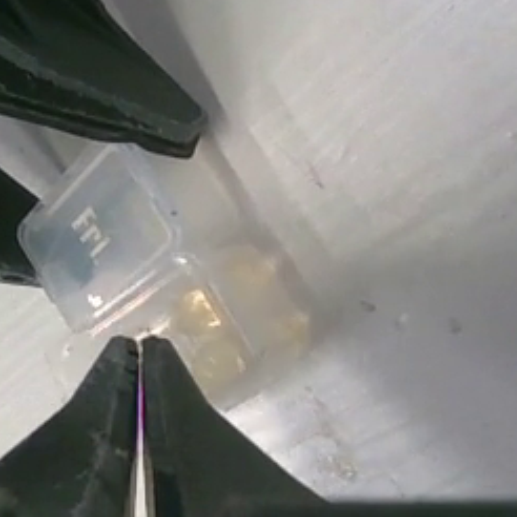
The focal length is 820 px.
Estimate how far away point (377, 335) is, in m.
0.16
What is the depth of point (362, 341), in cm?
15.8
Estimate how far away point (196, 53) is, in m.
0.17
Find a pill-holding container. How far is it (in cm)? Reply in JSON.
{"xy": [141, 251], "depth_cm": 16.2}
